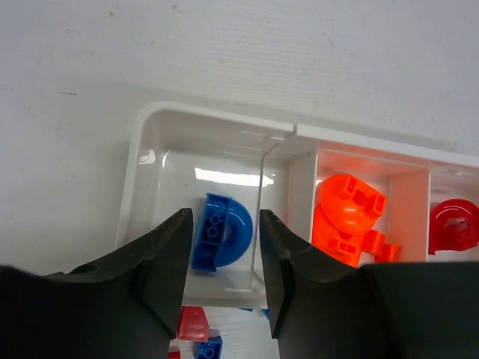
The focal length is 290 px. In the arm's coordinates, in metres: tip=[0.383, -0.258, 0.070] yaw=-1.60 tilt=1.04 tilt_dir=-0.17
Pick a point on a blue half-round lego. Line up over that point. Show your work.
Blue half-round lego: at (221, 241)
Spot straight below the gripper: (219, 217)
Error right in the picture ~ 0.001 m
Error up in the picture ~ -0.015 m
Picture right, in the arm's axes = (cos(yaw), sin(yaw)) = (cos(-1.60), sin(-1.60)) = (-0.029, -1.000)
Picture up, in the arm's axes = (-sin(yaw), cos(yaw)) = (1.000, -0.029)
Move = error right * picture right + error up * picture up = 0.001 * (-0.029, -1.000) + (-0.015) * (1.000, -0.029) = (-0.015, -0.001) m
New position = tip + move = (0.383, -0.258) + (-0.015, -0.001) = (0.368, -0.259) m
Distance to move = sqrt((-0.015)**2 + (-0.001)**2) = 0.015 m
Already lined up (within 0.02 m)? 0.015 < 0.02, so yes
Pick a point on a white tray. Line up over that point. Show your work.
White tray: at (224, 123)
Spot straight below the gripper: (219, 217)
Error right in the picture ~ -0.002 m
Error up in the picture ~ 0.049 m
Picture right, in the arm's axes = (cos(yaw), sin(yaw)) = (cos(-1.60), sin(-1.60)) = (-0.029, -1.000)
Picture up, in the arm's axes = (-sin(yaw), cos(yaw)) = (1.000, -0.029)
Move = error right * picture right + error up * picture up = -0.002 * (-0.029, -1.000) + 0.049 * (1.000, -0.029) = (0.049, 0.001) m
New position = tip + move = (0.383, -0.258) + (0.049, 0.001) = (0.432, -0.257) m
Distance to move = sqrt(0.049**2 + 0.001**2) = 0.049 m
Already lined up (within 0.02 m)? 0.049 >= 0.02, so no
